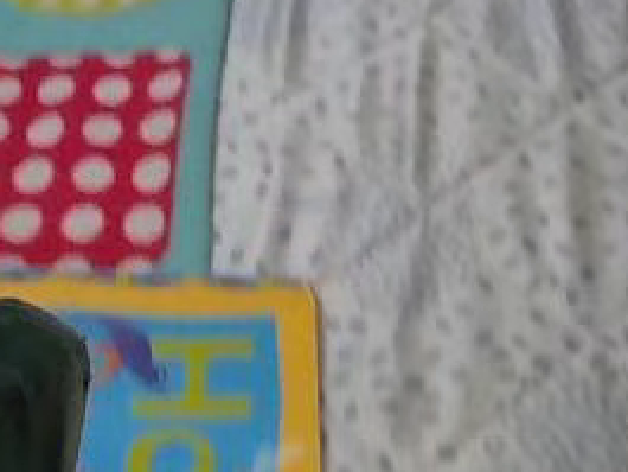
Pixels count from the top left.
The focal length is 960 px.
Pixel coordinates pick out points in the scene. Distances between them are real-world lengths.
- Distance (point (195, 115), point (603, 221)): 20.3 cm
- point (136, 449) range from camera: 35.9 cm
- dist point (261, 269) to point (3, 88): 17.9 cm
